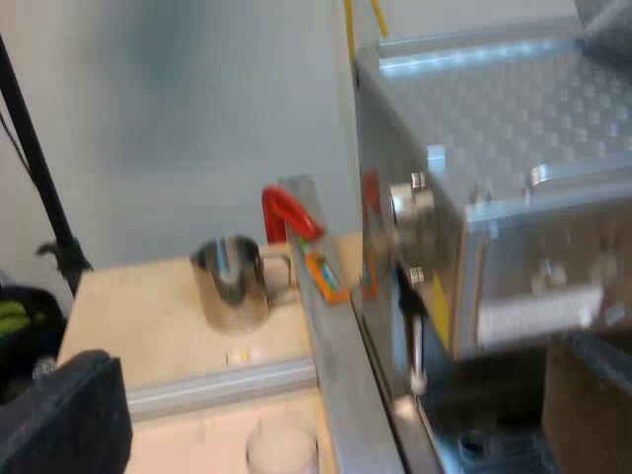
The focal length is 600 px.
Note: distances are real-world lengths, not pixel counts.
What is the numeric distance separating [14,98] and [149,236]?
585 mm

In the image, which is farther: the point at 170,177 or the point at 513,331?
the point at 170,177

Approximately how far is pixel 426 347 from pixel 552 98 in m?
0.212

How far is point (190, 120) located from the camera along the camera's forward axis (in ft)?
4.081

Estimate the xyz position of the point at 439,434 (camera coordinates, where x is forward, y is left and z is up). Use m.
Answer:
(0.494, -0.095, -0.151)

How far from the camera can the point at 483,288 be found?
311 mm

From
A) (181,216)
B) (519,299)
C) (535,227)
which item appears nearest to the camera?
(535,227)

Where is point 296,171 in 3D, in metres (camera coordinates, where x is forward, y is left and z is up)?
(1.346, 0.061, 0.181)

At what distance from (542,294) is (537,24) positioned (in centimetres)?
25.5

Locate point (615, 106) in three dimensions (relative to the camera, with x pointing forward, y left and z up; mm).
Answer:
(367, -177, 89)

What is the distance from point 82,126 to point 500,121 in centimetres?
106.1

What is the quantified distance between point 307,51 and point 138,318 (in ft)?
2.313

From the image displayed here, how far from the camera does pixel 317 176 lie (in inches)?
53.55

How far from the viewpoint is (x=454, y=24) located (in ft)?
4.115

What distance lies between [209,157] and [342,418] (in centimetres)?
88.8

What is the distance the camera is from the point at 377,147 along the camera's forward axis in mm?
447

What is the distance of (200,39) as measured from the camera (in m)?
1.160

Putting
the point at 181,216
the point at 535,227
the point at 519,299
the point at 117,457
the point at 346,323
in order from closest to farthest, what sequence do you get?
1. the point at 117,457
2. the point at 535,227
3. the point at 519,299
4. the point at 346,323
5. the point at 181,216

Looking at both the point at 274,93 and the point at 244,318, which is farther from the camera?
the point at 274,93

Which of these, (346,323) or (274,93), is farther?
(274,93)

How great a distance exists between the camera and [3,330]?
142.6 centimetres

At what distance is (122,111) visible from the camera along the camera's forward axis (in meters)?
1.214

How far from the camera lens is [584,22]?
44.6cm
